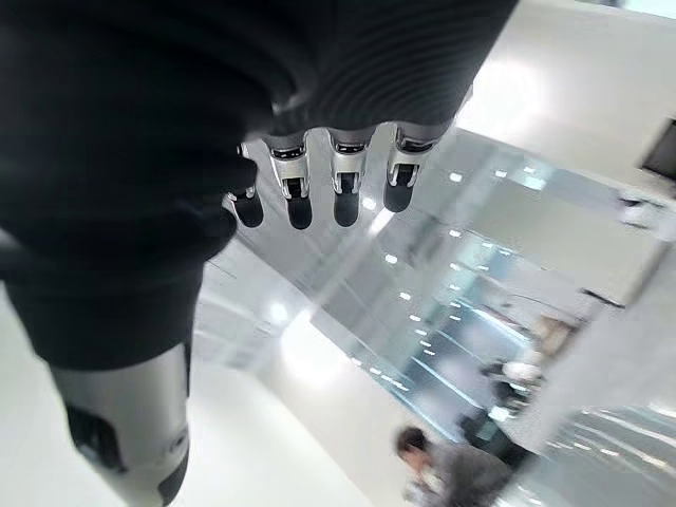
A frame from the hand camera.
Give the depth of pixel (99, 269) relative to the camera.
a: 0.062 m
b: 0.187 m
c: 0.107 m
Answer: a
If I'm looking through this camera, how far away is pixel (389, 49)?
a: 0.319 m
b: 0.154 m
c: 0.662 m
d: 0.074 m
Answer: d
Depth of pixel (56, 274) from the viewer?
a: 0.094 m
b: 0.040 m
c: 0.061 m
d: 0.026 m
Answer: c
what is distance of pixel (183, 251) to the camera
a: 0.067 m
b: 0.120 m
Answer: a
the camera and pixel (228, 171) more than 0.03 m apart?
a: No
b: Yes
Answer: b
